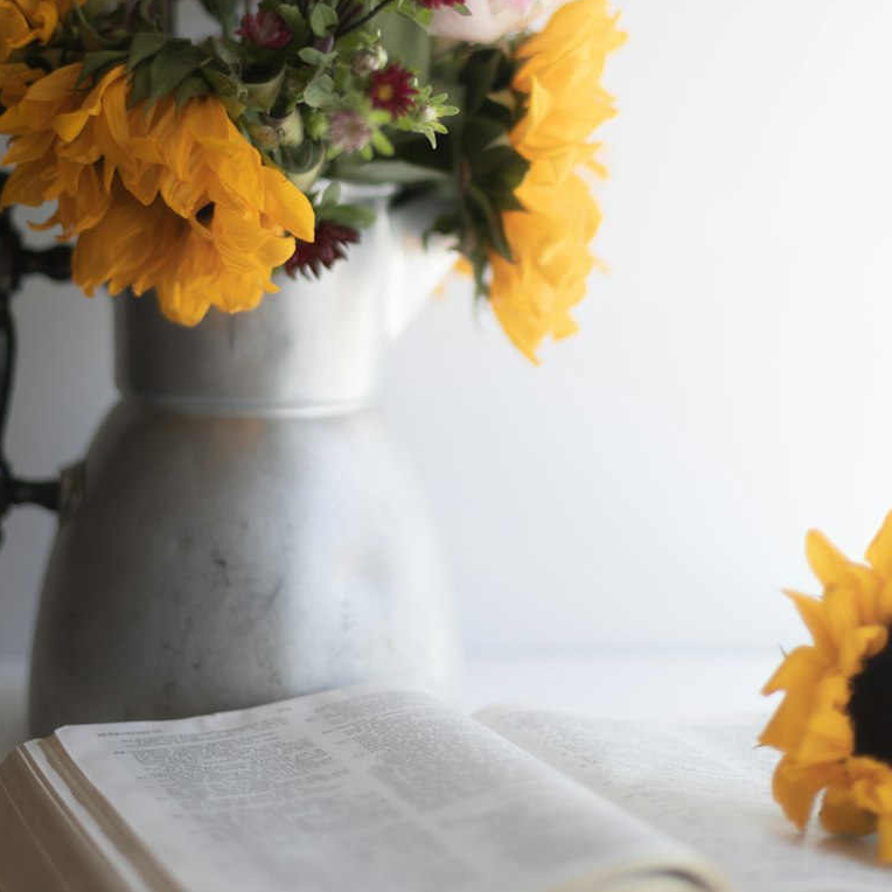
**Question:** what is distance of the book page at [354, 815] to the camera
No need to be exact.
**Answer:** About 66 cm.

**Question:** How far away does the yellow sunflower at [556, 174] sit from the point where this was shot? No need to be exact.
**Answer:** 74 cm, roughly.

